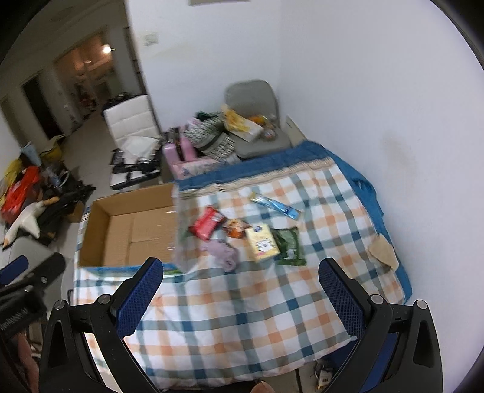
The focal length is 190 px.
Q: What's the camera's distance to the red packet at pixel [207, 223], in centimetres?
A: 53.8 centimetres
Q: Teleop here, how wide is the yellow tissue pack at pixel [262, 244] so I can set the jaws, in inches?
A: 2.7 inches
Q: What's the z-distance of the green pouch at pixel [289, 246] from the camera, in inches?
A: 18.7 inches
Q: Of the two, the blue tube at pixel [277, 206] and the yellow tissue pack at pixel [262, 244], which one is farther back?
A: The blue tube
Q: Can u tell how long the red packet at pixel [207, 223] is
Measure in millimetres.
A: 102 millimetres
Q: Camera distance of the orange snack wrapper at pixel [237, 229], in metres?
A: 0.511 metres
